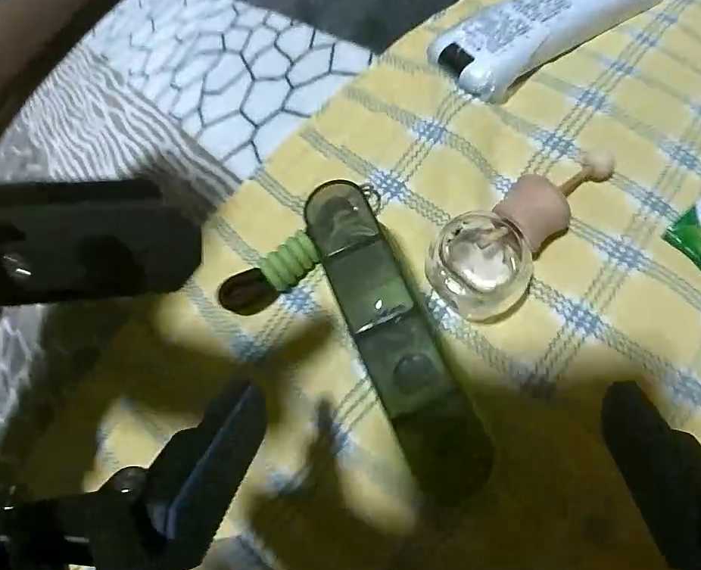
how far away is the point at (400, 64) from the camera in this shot I'd say 21.0 centimeters.
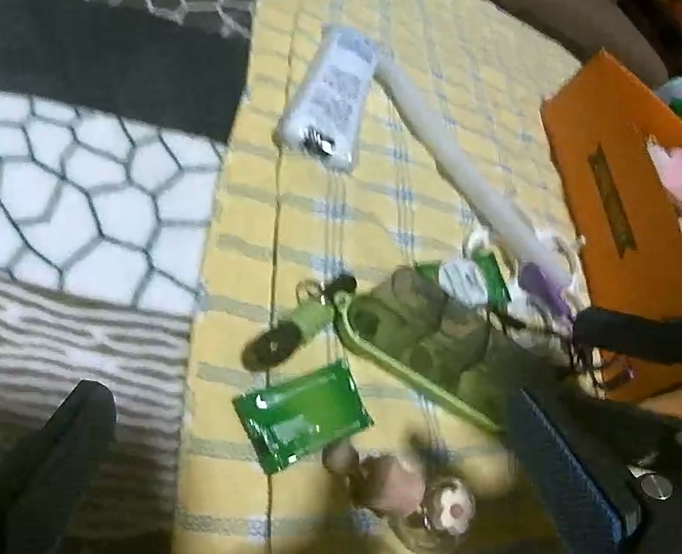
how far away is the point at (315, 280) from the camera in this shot I'd say 21.5 centimeters.
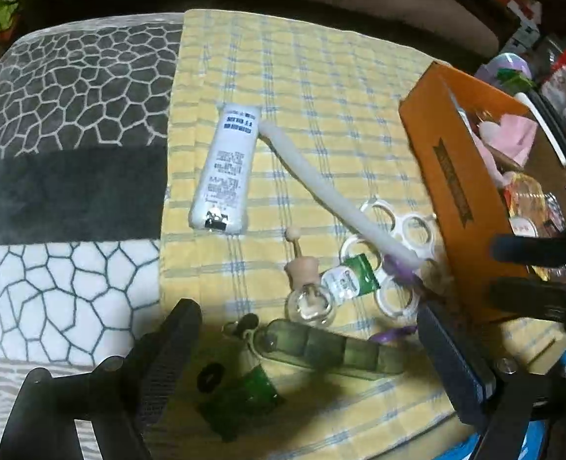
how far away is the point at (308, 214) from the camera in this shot I'd say 26.1 centimeters.
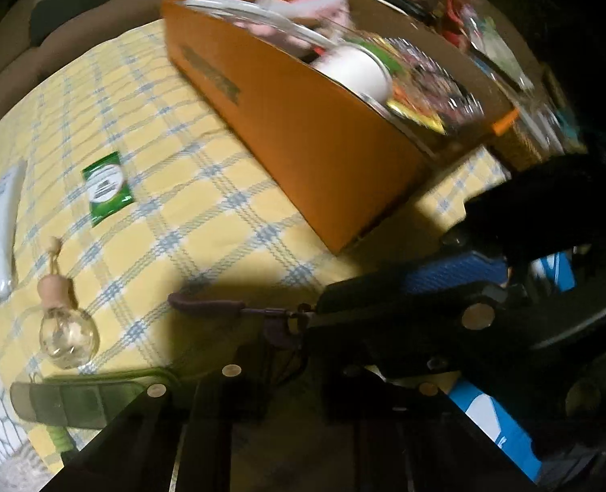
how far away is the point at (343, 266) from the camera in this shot I'd say 14.6 centimeters.
